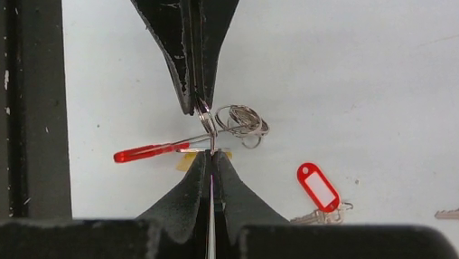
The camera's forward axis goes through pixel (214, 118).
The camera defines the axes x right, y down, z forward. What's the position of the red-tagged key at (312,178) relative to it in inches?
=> (3.4, 2.1, 12.3)
